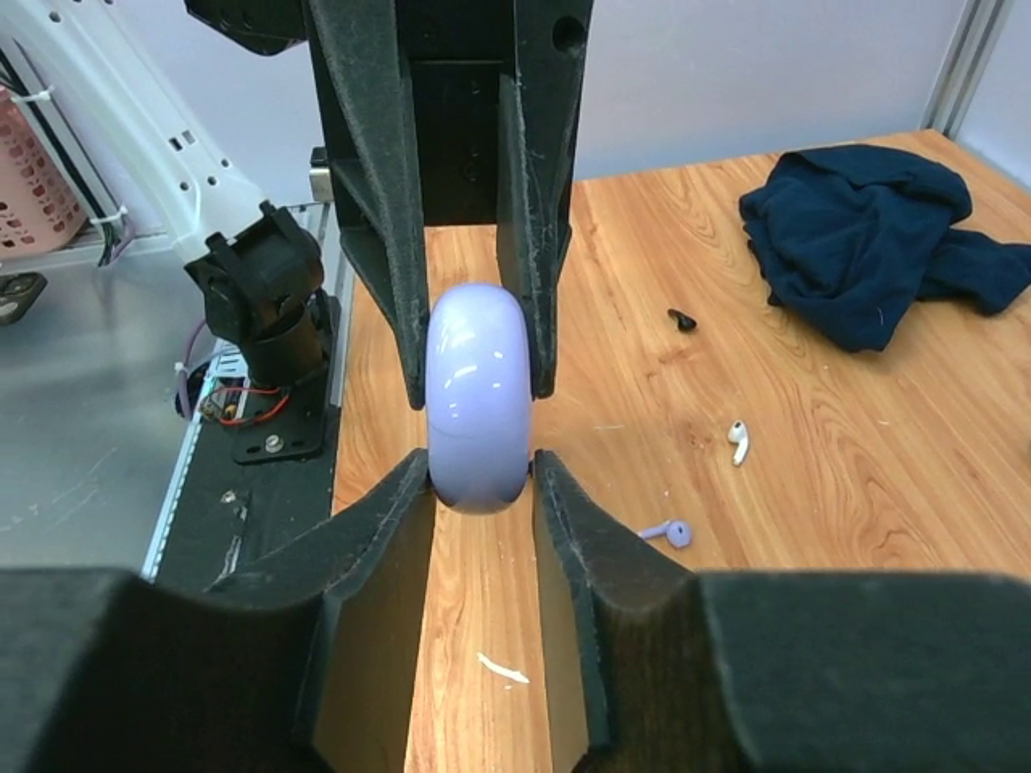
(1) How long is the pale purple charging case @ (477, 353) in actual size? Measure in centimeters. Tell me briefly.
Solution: The length of the pale purple charging case @ (477, 353) is about 4.5 centimeters.
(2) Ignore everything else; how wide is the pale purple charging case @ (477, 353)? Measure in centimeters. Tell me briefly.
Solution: The true width of the pale purple charging case @ (477, 353) is 1.9 centimeters.
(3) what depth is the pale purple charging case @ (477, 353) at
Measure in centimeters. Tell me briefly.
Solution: In this image, the depth of the pale purple charging case @ (477, 353) is roughly 11.3 centimeters.
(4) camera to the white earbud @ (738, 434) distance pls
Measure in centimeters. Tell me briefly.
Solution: From the lens, the white earbud @ (738, 434) is about 45.3 centimeters away.
